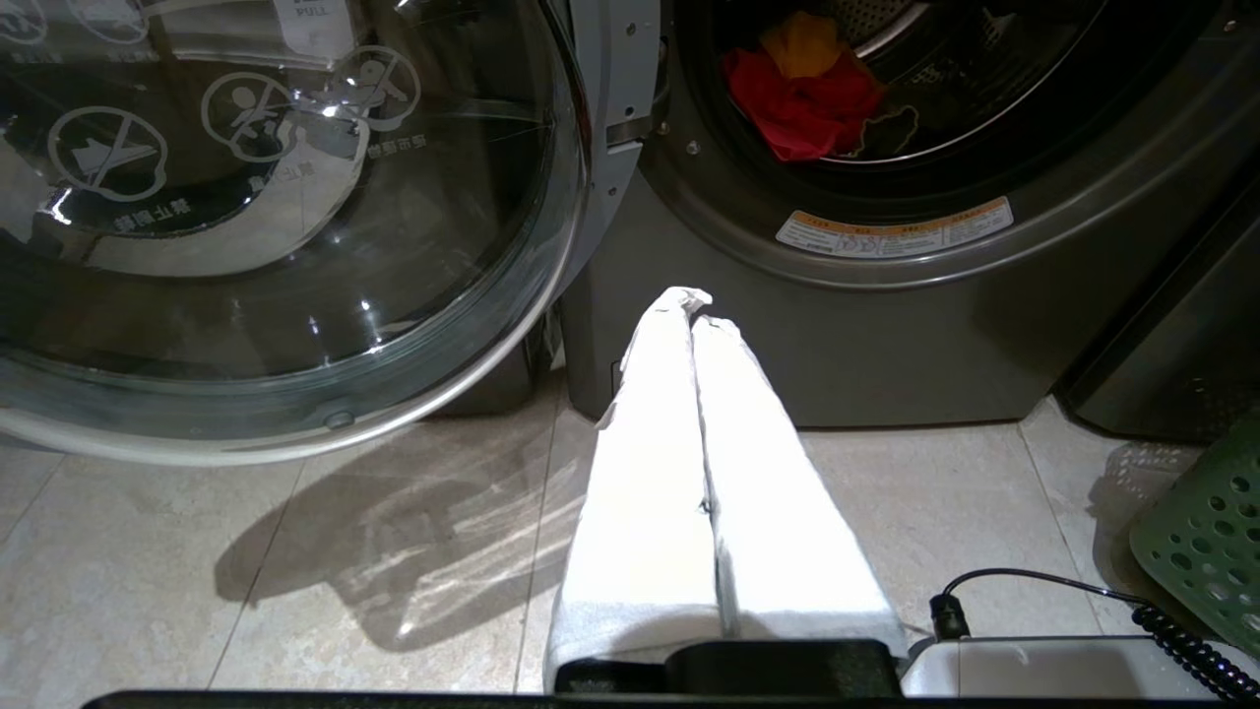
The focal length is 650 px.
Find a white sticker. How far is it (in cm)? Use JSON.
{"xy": [829, 237], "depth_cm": 66.3}
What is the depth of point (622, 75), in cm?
45.2
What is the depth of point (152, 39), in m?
0.335
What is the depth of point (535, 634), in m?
0.717
